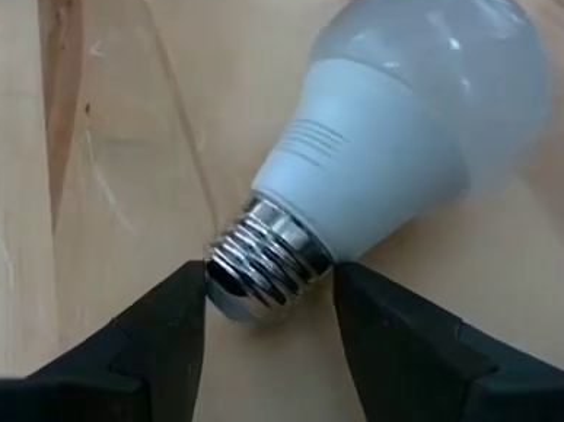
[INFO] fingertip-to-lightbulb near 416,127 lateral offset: 3.0 cm to the right
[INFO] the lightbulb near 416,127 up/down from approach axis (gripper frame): 3.5 cm up
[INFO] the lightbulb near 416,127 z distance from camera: 10.1 cm
